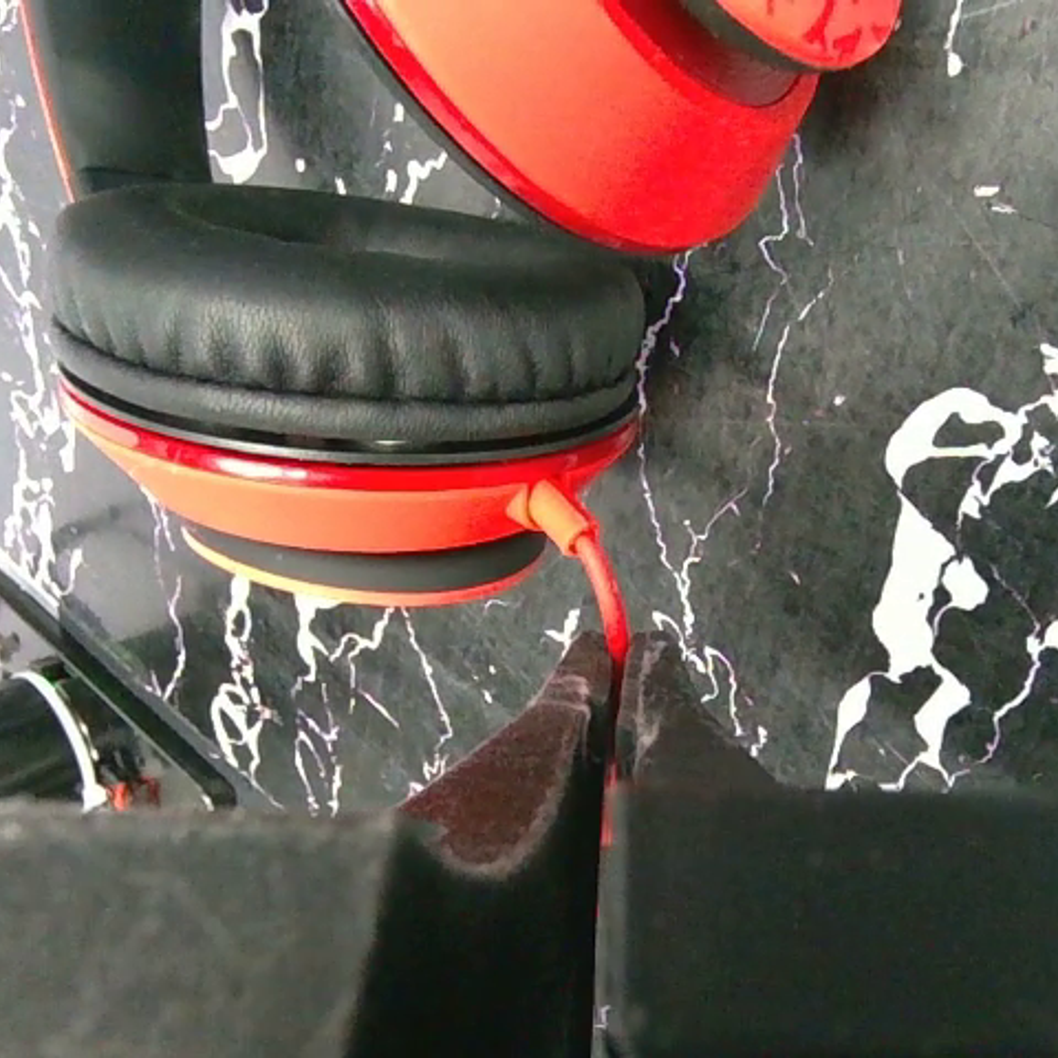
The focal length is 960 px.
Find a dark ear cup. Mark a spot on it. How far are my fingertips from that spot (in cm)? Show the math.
Where the fingertips would meet: at (621, 652), depth ≈ 14.9 cm
Dark ear cup: at (270, 309), depth ≈ 11.7 cm
Forward = object depth − fingertip depth = 11.7 − 14.9 = -3.2 cm
Right of the fingertips ≈ -4.2 cm
Down from the fingertips ≈ -4.6 cm
Total distance = √(forward² + right² + down²) = √((-3.2)² + (-4.2)² + (-4.6)²) = 7.0 cm
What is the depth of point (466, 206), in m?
0.194
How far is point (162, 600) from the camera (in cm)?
32.8
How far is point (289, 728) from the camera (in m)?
0.301
